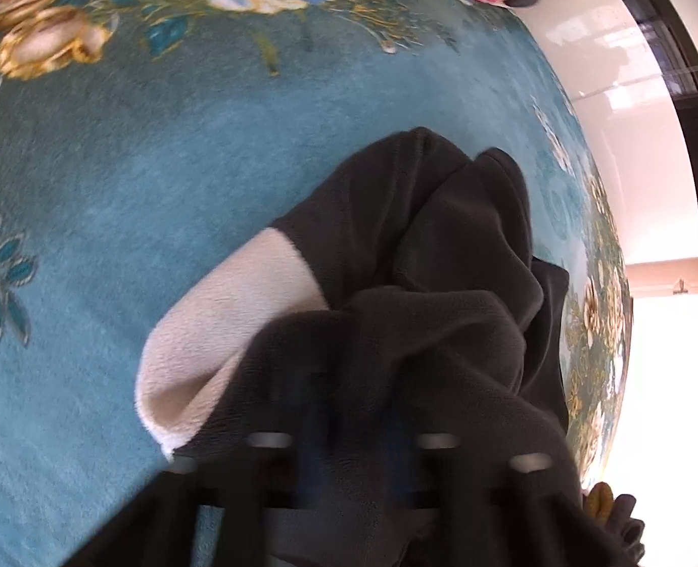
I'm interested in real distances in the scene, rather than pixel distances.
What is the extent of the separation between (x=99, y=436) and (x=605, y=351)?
3.301 ft

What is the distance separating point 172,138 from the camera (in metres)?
0.147

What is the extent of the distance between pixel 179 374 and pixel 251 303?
0.163ft

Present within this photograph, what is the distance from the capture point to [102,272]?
121 millimetres

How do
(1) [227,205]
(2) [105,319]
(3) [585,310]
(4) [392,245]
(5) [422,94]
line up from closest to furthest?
1. (2) [105,319]
2. (1) [227,205]
3. (4) [392,245]
4. (5) [422,94]
5. (3) [585,310]

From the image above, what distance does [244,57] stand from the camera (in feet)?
0.581

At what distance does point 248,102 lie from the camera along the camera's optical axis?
17.7 centimetres

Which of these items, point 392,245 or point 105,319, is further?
point 392,245

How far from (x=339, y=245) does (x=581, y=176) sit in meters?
0.879

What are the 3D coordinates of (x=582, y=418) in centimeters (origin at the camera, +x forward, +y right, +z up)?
(48.8, 51.0, -28.7)

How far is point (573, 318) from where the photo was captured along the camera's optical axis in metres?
0.464

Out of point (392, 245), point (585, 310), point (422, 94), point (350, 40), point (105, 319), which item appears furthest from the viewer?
point (585, 310)

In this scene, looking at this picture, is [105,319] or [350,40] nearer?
[105,319]

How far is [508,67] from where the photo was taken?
0.479 meters

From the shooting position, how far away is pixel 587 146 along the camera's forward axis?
2.848 feet

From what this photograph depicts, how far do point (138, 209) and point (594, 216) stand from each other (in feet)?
3.318

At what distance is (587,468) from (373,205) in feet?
3.128

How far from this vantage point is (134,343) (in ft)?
0.415

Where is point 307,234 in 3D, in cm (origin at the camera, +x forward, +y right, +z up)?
(17.0, -2.3, 2.7)

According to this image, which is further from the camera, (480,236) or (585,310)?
(585,310)

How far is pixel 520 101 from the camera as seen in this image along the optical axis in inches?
18.31

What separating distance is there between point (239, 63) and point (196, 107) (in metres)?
0.055

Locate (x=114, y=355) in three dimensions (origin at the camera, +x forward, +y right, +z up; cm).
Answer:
(12.0, -11.7, -3.4)
